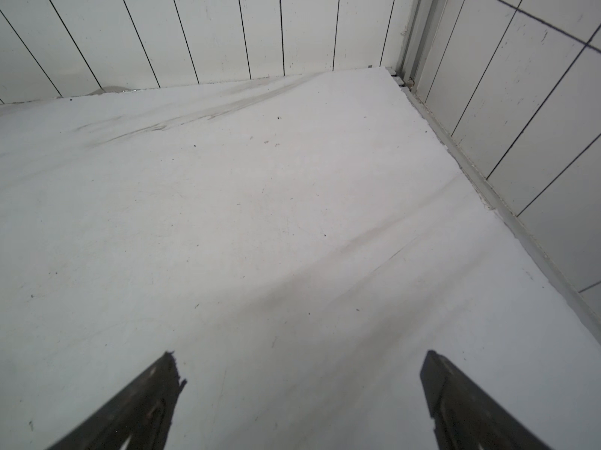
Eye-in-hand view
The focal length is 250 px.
The z-distance from the camera to pixel x=318, y=401 is 0.140 meters.
For pixel x=508, y=261 versus pixel x=351, y=430, closer to the camera is pixel x=351, y=430.
In terms of distance to the camera, between pixel x=371, y=311 and pixel x=330, y=156 the larger belongs to pixel x=330, y=156.
The z-distance from the camera to pixel x=498, y=24 is 0.267 meters.
From where the picture was taken, pixel x=64, y=140 is about 0.286 meters away.
Pixel x=318, y=401 and pixel x=508, y=261 are 0.174 meters apart.
